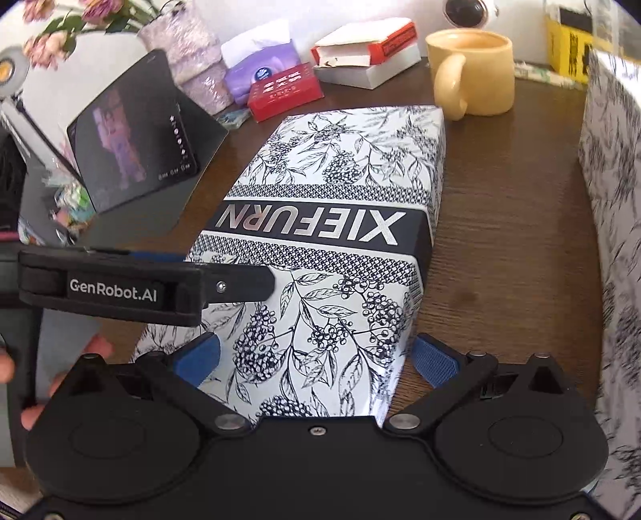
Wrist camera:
Q: Would the spot at (281, 116) be more than 19 cm from the camera in this shot?
a. No
b. Yes
A: b.
Q: What depth does the camera see the spot at (257, 314) at?
a. 14.5 cm
b. 9.2 cm
c. 5.8 cm
A: a.
Q: farther from camera: the spot at (341, 280) or the spot at (535, 97)?
a. the spot at (341, 280)
b. the spot at (535, 97)
A: b.
Q: What is the depth value of the spot at (460, 175)?
a. 6.6 cm
b. 3.8 cm
c. 19.6 cm
d. 11.4 cm
A: c.
Q: Which is at less depth: the spot at (527, 271) or the spot at (367, 411)?
a. the spot at (367, 411)
b. the spot at (527, 271)
A: a.
Q: How far is the spot at (341, 280) from the spot at (460, 175)?
a. 7.8 cm
b. 13.1 cm
c. 4.7 cm
d. 2.8 cm
A: b.
